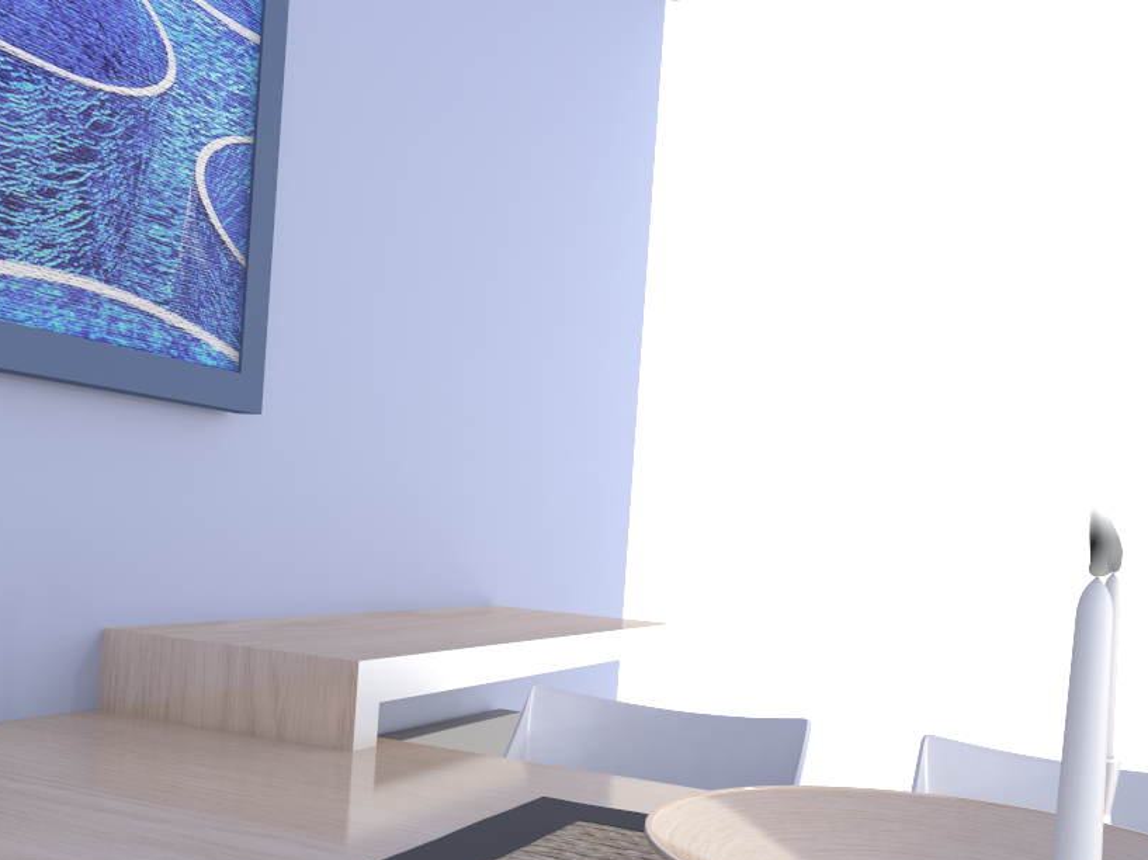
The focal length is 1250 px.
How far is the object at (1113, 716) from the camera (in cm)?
128.3
